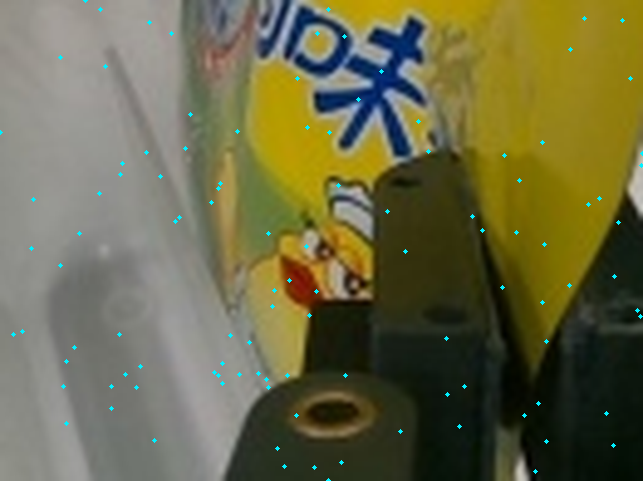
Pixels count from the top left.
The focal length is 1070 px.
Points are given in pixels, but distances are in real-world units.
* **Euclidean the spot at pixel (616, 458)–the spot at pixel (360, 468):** 2.2 centimeters
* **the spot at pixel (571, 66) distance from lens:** 7.0 centimeters
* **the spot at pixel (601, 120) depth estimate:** 6.8 centimeters
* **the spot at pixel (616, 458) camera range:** 7.5 centimeters
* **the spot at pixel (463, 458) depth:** 7.6 centimeters
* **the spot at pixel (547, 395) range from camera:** 7.9 centimeters
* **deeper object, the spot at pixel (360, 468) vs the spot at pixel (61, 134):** the spot at pixel (61, 134)
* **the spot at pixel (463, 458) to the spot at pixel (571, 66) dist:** 2.8 centimeters
